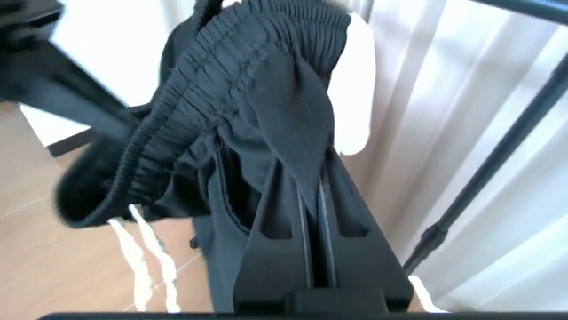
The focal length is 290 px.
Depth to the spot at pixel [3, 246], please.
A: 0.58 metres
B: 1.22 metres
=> B
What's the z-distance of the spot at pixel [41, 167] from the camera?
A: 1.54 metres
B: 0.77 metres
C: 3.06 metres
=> A
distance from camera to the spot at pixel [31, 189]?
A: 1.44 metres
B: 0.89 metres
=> A
